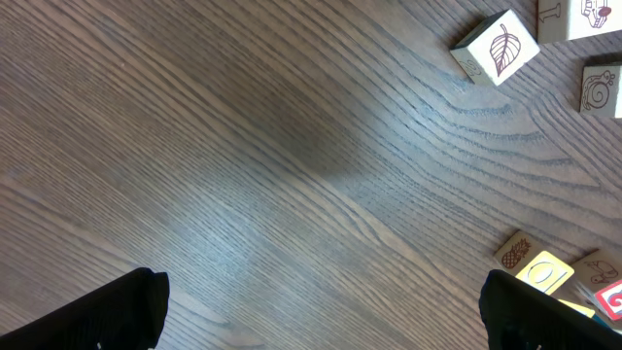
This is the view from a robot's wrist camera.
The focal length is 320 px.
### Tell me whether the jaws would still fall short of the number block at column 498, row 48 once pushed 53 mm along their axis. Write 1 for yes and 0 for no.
1

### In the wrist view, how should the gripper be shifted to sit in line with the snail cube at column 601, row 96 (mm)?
Right 179 mm, then up 31 mm.

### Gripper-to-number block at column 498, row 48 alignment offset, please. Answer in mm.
Right 106 mm, then up 59 mm.

